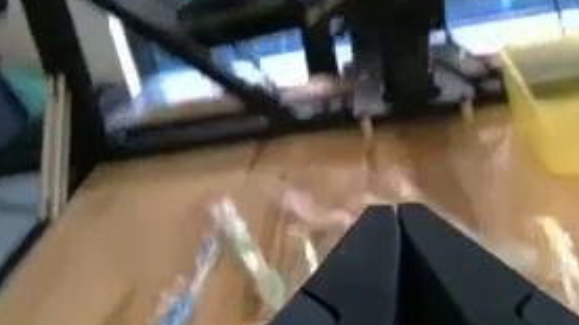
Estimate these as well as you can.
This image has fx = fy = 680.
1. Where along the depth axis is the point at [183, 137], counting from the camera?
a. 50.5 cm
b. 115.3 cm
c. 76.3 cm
c. 76.3 cm
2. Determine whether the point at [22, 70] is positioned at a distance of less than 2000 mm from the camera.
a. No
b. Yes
a. No
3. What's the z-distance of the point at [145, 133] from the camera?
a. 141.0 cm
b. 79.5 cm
b. 79.5 cm
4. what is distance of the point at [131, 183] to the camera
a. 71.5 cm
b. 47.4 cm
a. 71.5 cm
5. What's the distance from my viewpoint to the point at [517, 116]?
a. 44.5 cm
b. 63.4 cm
b. 63.4 cm
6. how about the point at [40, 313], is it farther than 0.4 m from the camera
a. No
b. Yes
b. Yes
